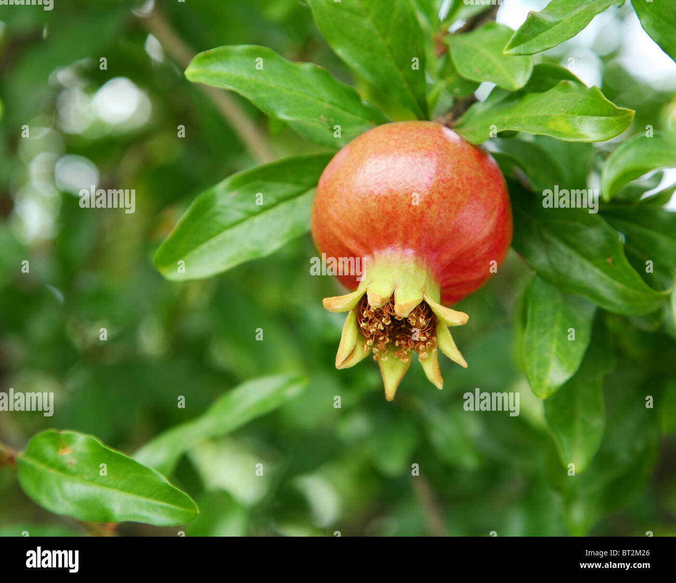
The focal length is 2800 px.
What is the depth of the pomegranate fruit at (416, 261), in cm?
64.4
